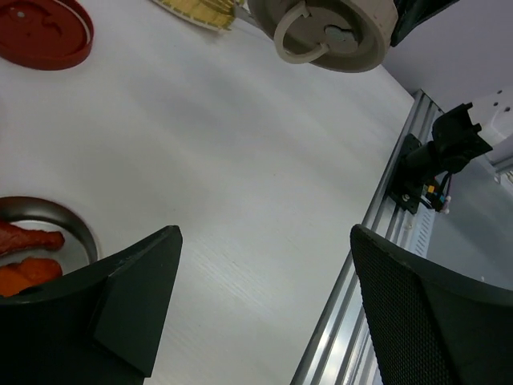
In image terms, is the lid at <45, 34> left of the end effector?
yes
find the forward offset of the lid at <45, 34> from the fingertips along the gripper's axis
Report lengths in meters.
0.284 m
